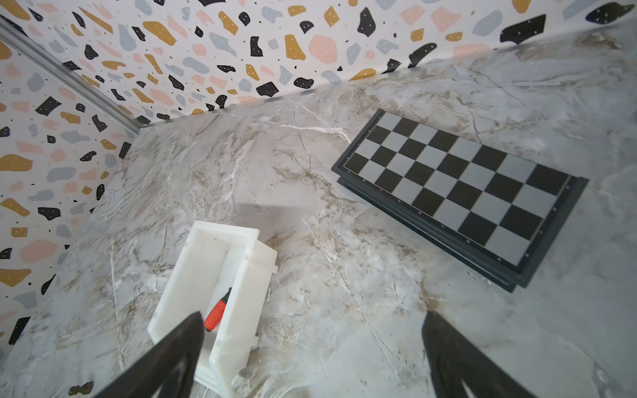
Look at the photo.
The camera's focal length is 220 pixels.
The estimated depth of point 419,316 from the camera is 255 mm.
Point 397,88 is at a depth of 413 mm.
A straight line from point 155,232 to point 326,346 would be 429 mm long.
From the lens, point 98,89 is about 655 mm away.
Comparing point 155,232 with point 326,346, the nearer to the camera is point 326,346.
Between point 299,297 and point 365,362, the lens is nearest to point 365,362.
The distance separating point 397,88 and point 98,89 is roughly 832 mm.
